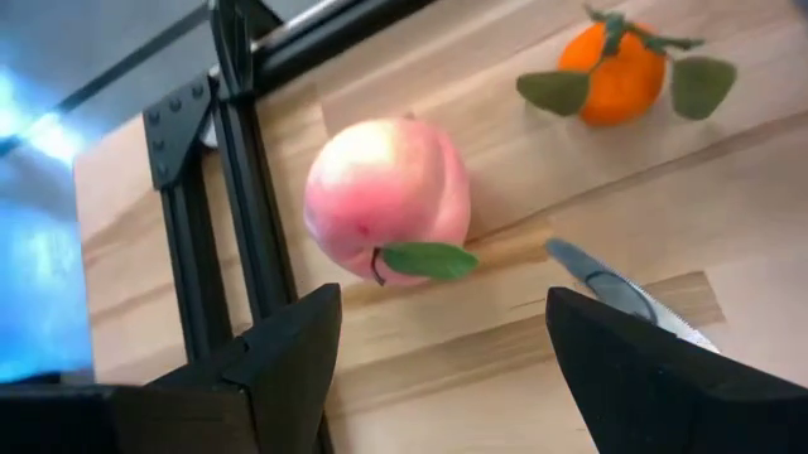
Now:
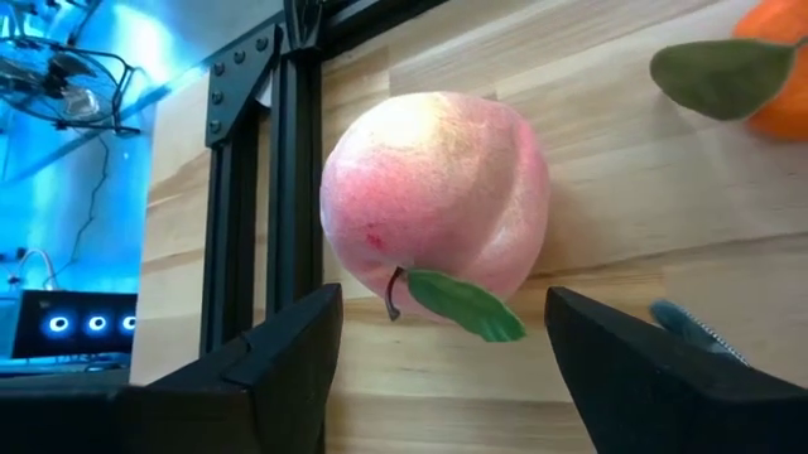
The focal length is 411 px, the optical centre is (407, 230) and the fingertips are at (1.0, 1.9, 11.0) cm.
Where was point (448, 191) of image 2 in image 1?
[407, 188]
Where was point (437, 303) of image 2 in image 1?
[411, 266]
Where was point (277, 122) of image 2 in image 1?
[227, 159]
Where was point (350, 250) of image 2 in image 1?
[341, 243]
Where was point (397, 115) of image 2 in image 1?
[359, 141]
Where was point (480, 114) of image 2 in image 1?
[415, 132]
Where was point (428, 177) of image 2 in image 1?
[393, 180]
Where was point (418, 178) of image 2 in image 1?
[386, 182]
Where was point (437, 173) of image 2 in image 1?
[398, 177]
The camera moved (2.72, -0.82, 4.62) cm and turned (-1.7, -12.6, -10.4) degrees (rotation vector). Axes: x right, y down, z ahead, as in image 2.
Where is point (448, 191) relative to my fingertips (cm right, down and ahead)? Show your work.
Match in image 1: (407, 188)
Lens distortion: small
Corrected for the turn = (407, 188) rotated by (1.7, 12.6, 10.4) degrees = (508, 183)
Disparity in x = 508 - 448 = 60 px
Pixels from centre = 508 - 407 = 101 px
Depth = (focal length × move right - pixels from centre × move ahead) / disparity = (411 × 2.72 - 101 × 4.62) / 60 = (1117.92 - 466.62) / 60 = 651.3 / 60 = 10.9 cm
Right of the camera = (x - centre x) × depth / focal length = (448 - 407) × 10.9 / 411 = 1.1 cm
Down from the camera = (y - centre y) × depth / focal length = (191 - 230) × 10.9 / 411 = -1.0 cm
Offset = (right, down, depth) - fingertips = (1.1, -1.0, 10.9) - (1.0, 1.9, 11.0) = (0.1, -2.9, -0.1) cm
Is that point where the fingertips would close? no
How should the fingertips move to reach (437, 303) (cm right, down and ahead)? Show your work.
Match in image 1: (411, 266)
Lens distortion: small
Corrected for the turn = (411, 266) rotated by (1.7, 12.6, 10.4) degrees = (497, 263)
Disparity in x = 497 - 437 = 60 px
Pixels from centre = 497 - 407 = 90 px
Depth = (focal length × move right - pixels from centre × move ahead) / disparity = (411 × 2.72 - 90 × 4.62) / 60 = (1117.92 - 415.8) / 60 = 702.12 / 60 = 11.7 cm
Right of the camera = (x - centre x) × depth / focal length = (437 - 407) × 11.7 / 411 = 0.9 cm
Down from the camera = (y - centre y) × depth / focal length = (303 - 230) × 11.7 / 411 = 2.1 cm
Offset = (right, down, depth) - fingertips = (0.9, 2.1, 11.7) - (1.0, 1.9, 11.0) = (-0.1, 0.2, 0.7) cm
Is that point where the fingertips would close? maybe
